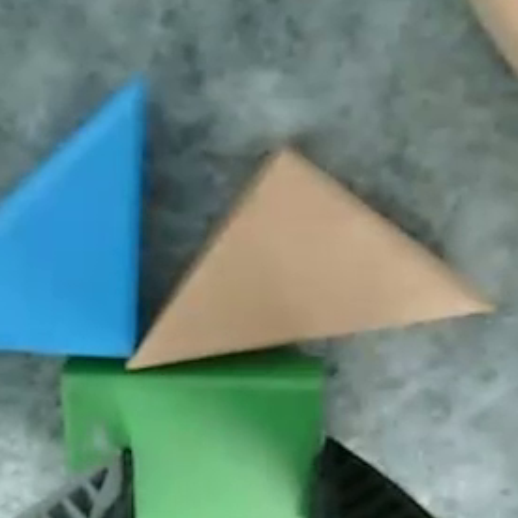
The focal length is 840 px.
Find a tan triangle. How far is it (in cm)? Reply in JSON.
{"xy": [291, 265], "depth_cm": 9.7}
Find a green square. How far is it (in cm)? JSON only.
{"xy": [209, 447], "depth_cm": 11.0}
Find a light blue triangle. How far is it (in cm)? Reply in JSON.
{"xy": [51, 250], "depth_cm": 9.4}
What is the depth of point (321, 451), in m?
0.112
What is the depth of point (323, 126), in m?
0.100
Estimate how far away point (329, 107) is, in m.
0.099
